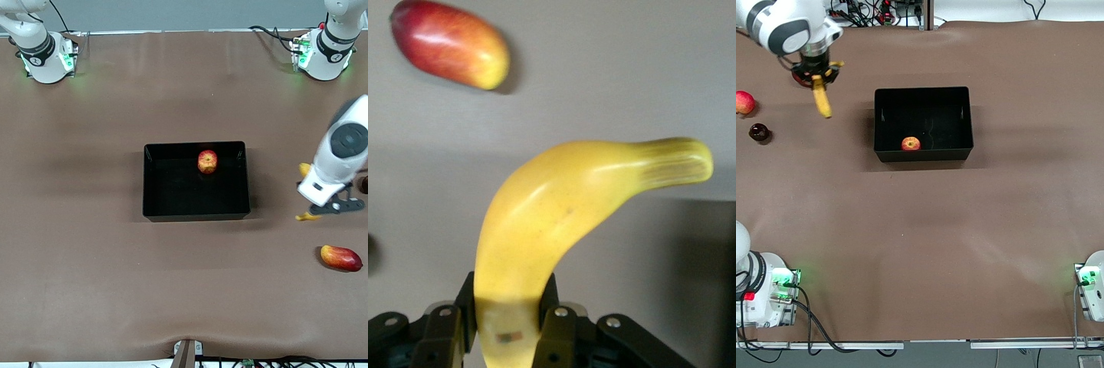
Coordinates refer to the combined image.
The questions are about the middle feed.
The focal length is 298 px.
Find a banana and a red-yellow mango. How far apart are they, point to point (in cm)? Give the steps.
Banana: pixel (565, 199), depth ≈ 11.2 cm
Red-yellow mango: pixel (450, 44), depth ≈ 25.9 cm
Difference in the image plane ≈ 15.4 cm
Depth difference = 25.9 - 11.2 = 14.7 cm
Distance = sqrt(difference in the image plane^2 + depth difference^2) = sqrt(15.4^2 + 14.7^2) = 21.3 cm
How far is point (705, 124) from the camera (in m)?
0.28
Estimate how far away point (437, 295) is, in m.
0.36
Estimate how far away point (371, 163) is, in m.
0.35
